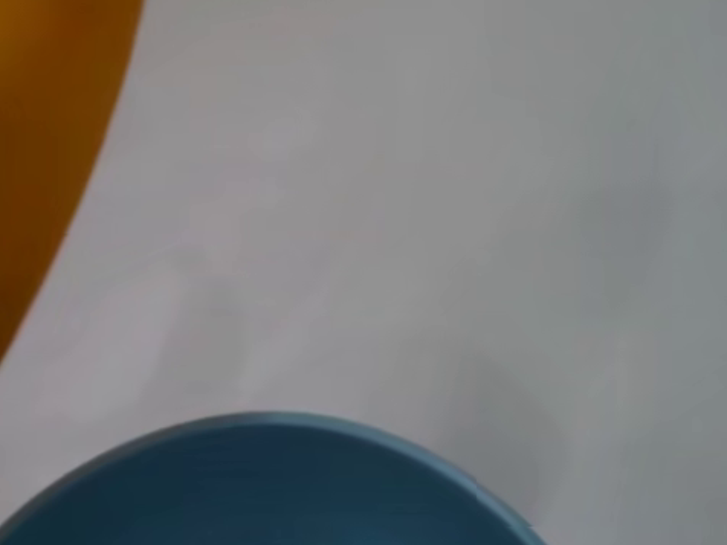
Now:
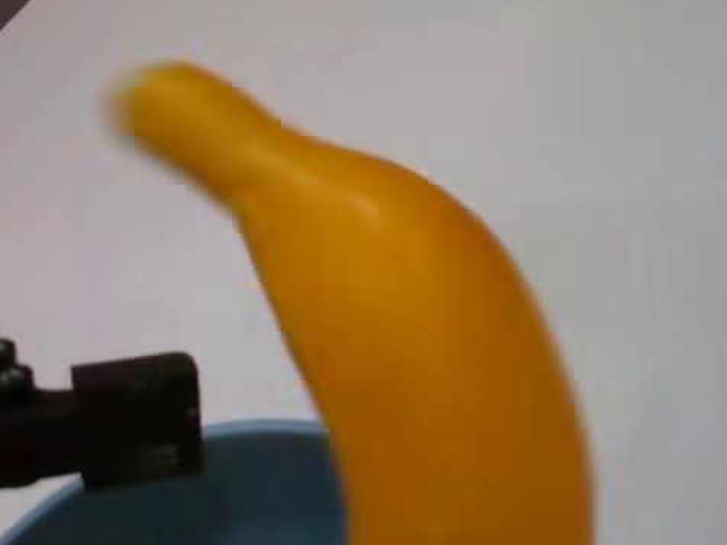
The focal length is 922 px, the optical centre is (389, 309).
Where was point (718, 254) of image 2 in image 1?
[683, 201]
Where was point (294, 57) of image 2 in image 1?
[266, 19]
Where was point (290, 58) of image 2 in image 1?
[263, 21]
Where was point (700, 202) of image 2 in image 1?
[666, 151]
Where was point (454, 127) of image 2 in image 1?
[425, 84]
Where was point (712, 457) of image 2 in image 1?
[674, 396]
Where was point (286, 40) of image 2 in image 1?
[259, 3]
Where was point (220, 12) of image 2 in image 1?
out of view
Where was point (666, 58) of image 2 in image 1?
[635, 12]
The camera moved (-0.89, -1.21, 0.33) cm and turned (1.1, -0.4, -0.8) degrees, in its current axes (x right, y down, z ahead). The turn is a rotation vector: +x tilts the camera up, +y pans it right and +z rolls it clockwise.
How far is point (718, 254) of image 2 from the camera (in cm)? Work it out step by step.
In image 1: (683, 201)
Lens distortion: small
Corrected for the turn = (683, 201) rotated by (-1.1, 0.4, 0.8) degrees = (691, 223)
Disparity in y = 223 - 254 = -31 px
Pixels from centre = 223 - 309 = -86 px
Depth = (focal length × move down - pixels from centre × move ahead) / disparity = (922 × (-1.21) - (-86) × 0.33) / (-31) = (-1115.62 - (-28.38)) / (-31) = -1087.24 / (-31) = 35.1 cm
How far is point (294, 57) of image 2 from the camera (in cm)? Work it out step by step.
In image 1: (266, 19)
Lens distortion: small
Corrected for the turn = (266, 19) rotated by (-1.1, 0.4, 0.8) degrees = (277, 37)
Disparity in y = 37 - 57 = -20 px
Pixels from centre = 37 - 309 = -272 px
Depth = (focal length × move down - pixels from centre × move ahead) / disparity = (922 × (-1.21) - (-272) × 0.33) / (-20) = (-1115.62 - (-89.76)) / (-20) = -1025.86 / (-20) = 51.3 cm
